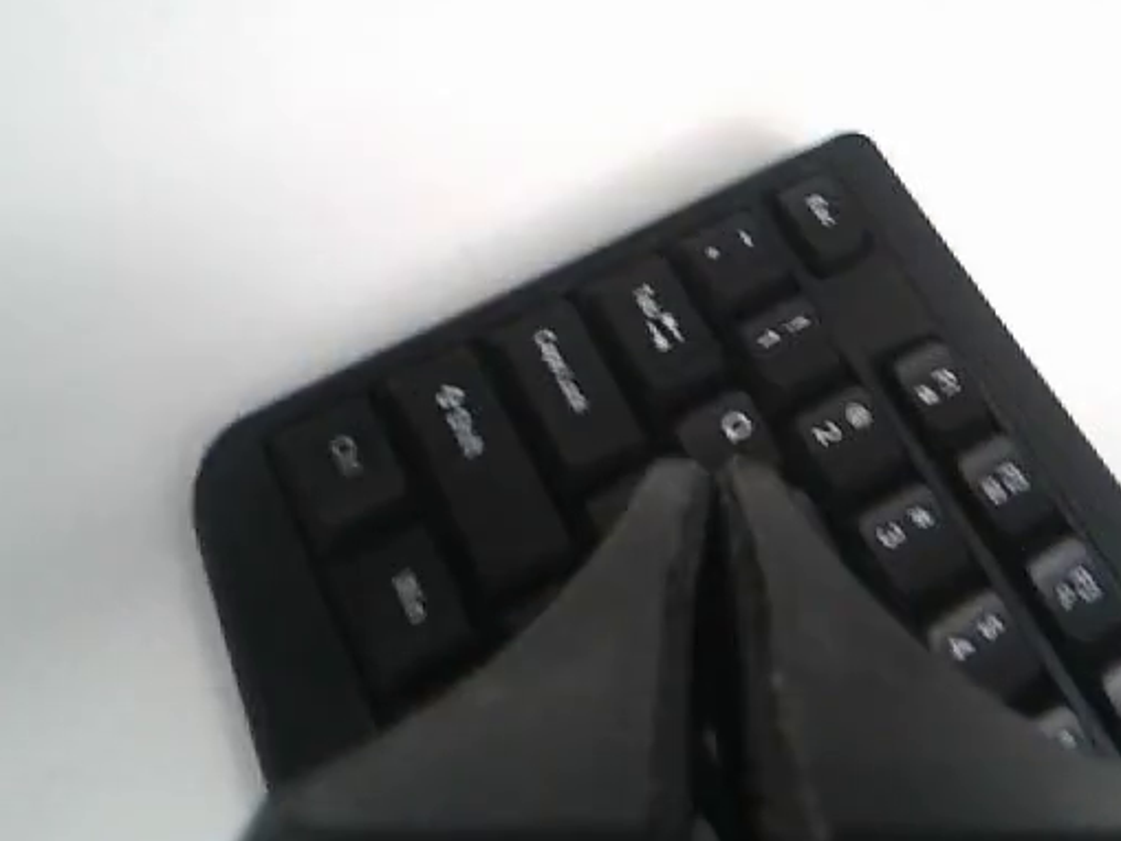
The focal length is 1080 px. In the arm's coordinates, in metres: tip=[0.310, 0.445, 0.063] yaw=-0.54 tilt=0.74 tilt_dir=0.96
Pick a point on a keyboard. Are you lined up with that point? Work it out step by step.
Keyboard: at (393, 516)
Going straight down, the gripper lands at: (664, 642)
Error right in the picture: about -0.045 m
Error up in the picture: about 0.017 m
Picture right, in the arm's axes = (cos(yaw), sin(yaw)) = (cos(-0.54), sin(-0.54)) = (0.858, -0.514)
Picture up, in the arm's axes = (-sin(yaw), cos(yaw)) = (0.514, 0.858)
Move = error right * picture right + error up * picture up = -0.045 * (0.858, -0.514) + 0.017 * (0.514, 0.858) = (-0.030, 0.038) m
Goal = tip + move = (0.310, 0.445) + (-0.030, 0.038) = (0.280, 0.483) m
Distance to move = sqrt((-0.030)^2 + 0.038^2) = 0.048 m
Lined up (within 0.02 m)? 0.048 >= 0.02, so no
